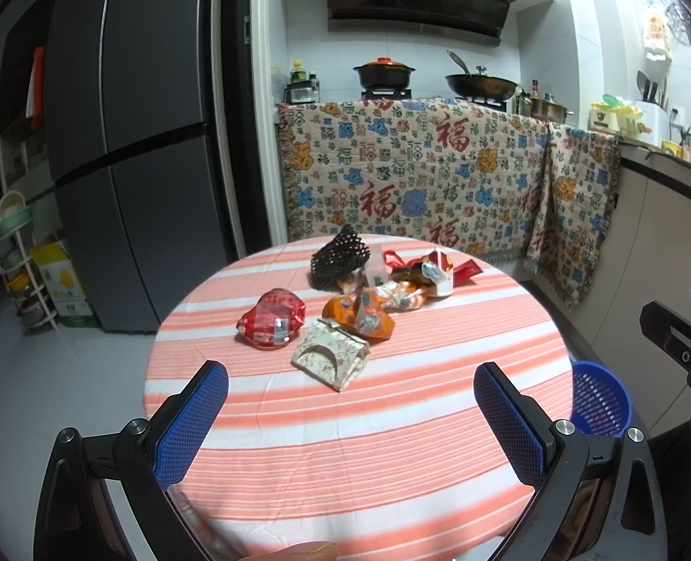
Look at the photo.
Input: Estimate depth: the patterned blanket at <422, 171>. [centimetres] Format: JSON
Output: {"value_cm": 89.2}
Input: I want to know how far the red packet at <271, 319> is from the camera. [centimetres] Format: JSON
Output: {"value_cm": 41.3}
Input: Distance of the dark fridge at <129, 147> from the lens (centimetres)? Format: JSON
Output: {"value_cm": 70.3}
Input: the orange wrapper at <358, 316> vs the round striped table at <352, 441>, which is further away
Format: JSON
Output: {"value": "orange wrapper"}
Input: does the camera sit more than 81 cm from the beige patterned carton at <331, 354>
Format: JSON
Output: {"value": false}
